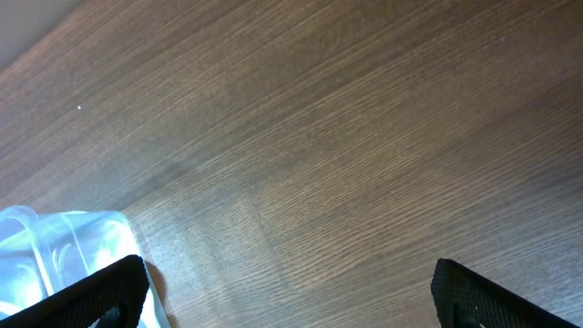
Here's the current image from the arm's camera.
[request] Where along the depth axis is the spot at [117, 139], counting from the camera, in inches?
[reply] 12.3 inches.
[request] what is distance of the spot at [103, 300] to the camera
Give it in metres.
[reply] 0.073 metres.
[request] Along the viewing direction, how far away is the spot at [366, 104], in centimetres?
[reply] 25.3 centimetres.
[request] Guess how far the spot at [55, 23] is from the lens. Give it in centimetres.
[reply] 34.0 centimetres.
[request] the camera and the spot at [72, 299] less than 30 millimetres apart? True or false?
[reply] False.
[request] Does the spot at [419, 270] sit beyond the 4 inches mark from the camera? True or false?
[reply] True.
